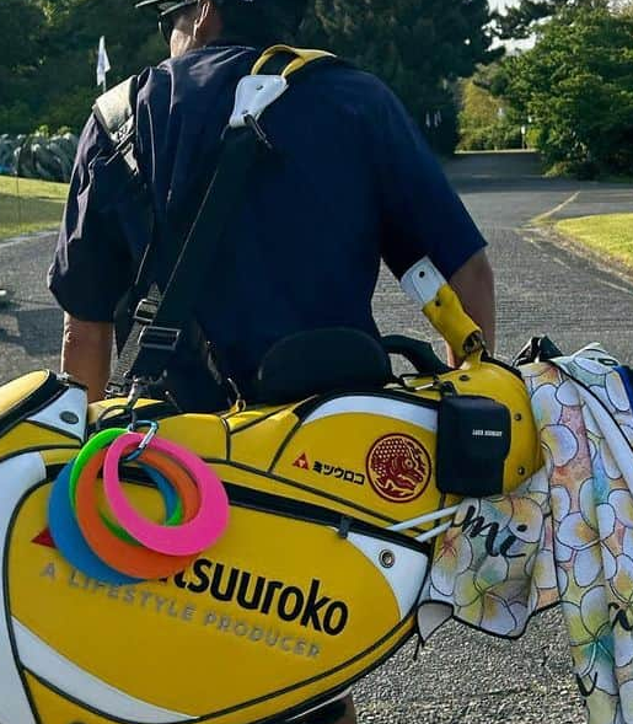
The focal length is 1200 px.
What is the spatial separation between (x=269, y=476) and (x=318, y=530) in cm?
10

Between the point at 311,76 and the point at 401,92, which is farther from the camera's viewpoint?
the point at 401,92

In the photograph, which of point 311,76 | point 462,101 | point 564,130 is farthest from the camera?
point 462,101

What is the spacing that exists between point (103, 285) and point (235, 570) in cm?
76

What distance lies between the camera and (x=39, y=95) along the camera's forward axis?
153ft

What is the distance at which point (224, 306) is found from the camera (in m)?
1.93

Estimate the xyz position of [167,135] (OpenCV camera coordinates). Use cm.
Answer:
(-24, -37, 195)

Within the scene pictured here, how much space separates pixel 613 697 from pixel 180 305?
2.84 feet

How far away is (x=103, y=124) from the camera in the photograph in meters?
2.04

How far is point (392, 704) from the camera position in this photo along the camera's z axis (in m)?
3.59

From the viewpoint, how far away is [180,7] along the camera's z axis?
2170 millimetres

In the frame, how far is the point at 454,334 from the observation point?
200 centimetres

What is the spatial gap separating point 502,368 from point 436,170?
414 millimetres

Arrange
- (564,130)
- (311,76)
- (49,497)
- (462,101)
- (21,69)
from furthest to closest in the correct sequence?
(462,101)
(21,69)
(564,130)
(311,76)
(49,497)

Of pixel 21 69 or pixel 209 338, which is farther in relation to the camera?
pixel 21 69

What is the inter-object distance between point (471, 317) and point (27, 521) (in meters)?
0.93

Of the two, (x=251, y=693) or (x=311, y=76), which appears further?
(x=311, y=76)

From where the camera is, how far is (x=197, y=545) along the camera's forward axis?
58.5 inches

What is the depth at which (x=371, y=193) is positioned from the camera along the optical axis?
198 centimetres

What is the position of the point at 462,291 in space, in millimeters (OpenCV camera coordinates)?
(260, -125, 2111)

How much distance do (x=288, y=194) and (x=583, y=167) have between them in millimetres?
34959

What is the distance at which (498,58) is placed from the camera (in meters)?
48.4

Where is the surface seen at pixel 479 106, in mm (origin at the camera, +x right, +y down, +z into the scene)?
(8773, -13720, 63527)
